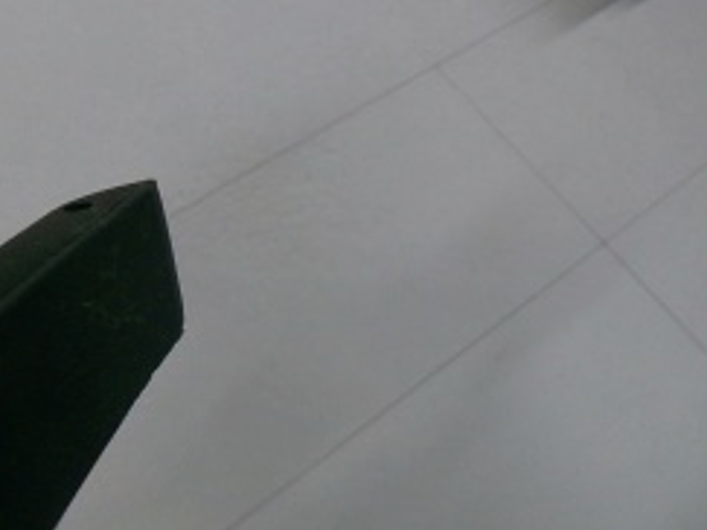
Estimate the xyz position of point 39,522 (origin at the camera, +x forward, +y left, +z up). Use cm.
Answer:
(7.0, 3.2, -2.6)

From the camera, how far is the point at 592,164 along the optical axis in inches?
8.39

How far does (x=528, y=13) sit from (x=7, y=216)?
0.655ft

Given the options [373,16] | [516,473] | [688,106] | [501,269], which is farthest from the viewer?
[373,16]

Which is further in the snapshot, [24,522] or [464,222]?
[464,222]

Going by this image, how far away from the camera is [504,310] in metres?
0.19

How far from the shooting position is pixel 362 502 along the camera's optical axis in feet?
0.58

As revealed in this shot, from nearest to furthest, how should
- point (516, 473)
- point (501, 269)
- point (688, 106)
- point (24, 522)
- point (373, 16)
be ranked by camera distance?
point (24, 522) → point (516, 473) → point (501, 269) → point (688, 106) → point (373, 16)

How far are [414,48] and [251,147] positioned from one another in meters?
0.07

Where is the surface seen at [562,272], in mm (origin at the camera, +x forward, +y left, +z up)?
(198, -68, -2)

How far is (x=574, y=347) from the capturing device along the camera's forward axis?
0.19 m

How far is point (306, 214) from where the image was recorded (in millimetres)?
214

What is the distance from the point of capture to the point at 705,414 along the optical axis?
17.6 centimetres

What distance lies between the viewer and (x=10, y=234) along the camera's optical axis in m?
0.22

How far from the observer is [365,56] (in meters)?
0.24

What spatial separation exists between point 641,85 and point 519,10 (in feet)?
0.19

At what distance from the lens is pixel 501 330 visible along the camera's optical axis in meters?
0.19

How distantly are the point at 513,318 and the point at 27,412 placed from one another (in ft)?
0.49

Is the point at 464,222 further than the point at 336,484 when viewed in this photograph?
Yes

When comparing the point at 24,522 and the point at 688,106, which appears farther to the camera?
the point at 688,106

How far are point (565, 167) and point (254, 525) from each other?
150mm

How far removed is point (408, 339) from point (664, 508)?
0.288 ft

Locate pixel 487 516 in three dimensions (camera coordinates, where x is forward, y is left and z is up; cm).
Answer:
(17.1, -3.7, -6.9)
